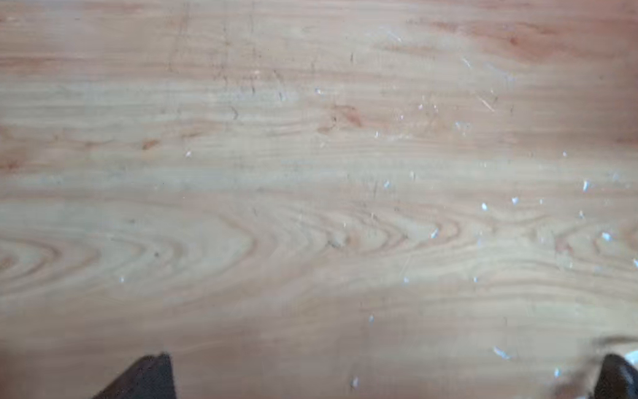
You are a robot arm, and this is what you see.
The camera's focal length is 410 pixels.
Seen from the camera, the point at column 199, row 172 lies at a depth of 23cm.
The estimated distance from the point at column 371, row 11 to the point at column 468, row 223 is 21cm.
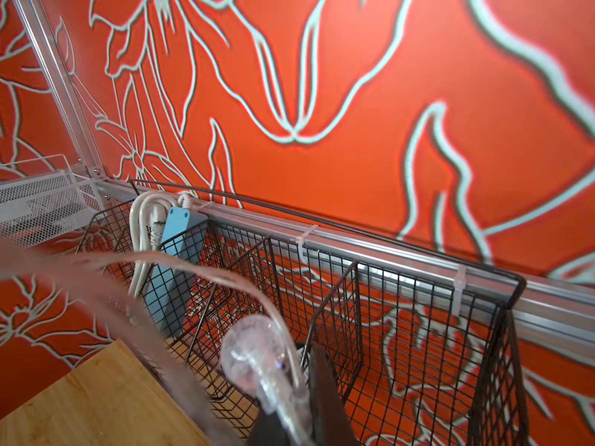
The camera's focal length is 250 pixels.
Seen from the camera, the point at column 113, row 375 lies at a depth of 62cm.
The estimated distance from the point at column 475, row 269 to the point at column 408, row 141 is 11cm.
